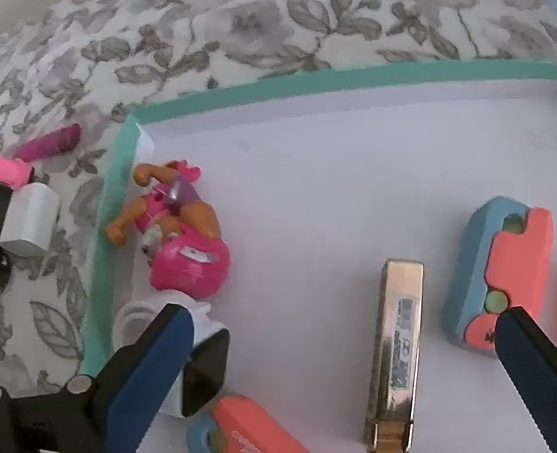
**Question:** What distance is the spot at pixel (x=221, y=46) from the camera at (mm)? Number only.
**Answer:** 253

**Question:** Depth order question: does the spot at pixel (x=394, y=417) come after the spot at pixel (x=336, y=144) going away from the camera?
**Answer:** no

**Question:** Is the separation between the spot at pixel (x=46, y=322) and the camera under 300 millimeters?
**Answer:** yes

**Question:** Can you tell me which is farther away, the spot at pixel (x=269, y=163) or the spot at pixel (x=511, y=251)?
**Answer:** spot at pixel (x=269, y=163)

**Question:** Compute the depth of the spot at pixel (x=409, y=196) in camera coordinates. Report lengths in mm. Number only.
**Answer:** 174

